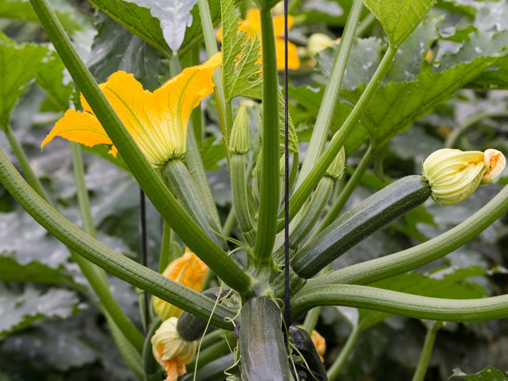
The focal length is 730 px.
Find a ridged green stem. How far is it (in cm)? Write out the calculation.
Position in the image: (267, 146)
Opposite edges: (266, 264), (270, 10)
Apparent size = sqrt((270 - 266)^2 + (264 - 10)^2) = 254 px
Real size: about 20.2 cm
Depth = focal length * real size / apparent size = 730 * 20.2 / 254 = 58.1 cm
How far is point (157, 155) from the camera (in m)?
0.670
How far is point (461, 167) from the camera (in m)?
0.631
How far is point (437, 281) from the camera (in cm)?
90.0
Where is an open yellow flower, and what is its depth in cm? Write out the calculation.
Position in the image: (144, 112)
Opposite edges: (42, 143), (211, 92)
Apparent size = sqrt((211 - 42)^2 + (143 - 92)^2) = 177 px
Real size: about 16.2 cm
Depth = focal length * real size / apparent size = 730 * 16.2 / 177 = 66.8 cm
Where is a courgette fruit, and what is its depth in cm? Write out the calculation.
Position in the image: (361, 224)
Opposite edges: (293, 268), (426, 180)
Apparent size = sqrt((426 - 293)^2 + (268 - 180)^2) = 159 px
Real size: about 14.3 cm
Depth = focal length * real size / apparent size = 730 * 14.3 / 159 = 65.7 cm
